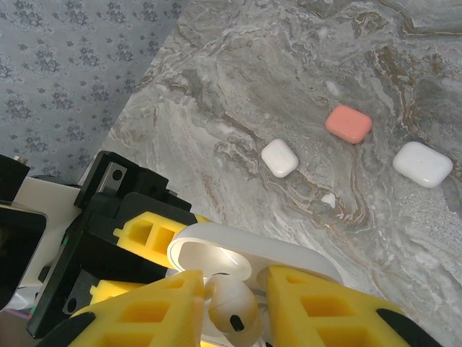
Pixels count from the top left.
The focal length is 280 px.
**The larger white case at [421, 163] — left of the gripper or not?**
nope

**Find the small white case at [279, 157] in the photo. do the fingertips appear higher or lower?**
lower

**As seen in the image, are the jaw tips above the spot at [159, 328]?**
yep

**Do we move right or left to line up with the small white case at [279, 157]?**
right

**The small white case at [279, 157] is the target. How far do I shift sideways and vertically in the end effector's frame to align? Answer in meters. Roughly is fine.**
0.07 to the right / 0.10 down

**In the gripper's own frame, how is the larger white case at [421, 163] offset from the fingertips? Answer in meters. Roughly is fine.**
0.23 to the right / 0.07 down / 0.25 forward

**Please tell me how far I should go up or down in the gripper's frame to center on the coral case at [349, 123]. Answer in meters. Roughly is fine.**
0.04 down

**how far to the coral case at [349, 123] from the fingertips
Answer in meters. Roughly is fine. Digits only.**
0.36

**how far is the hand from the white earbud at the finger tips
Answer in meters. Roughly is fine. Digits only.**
0.01

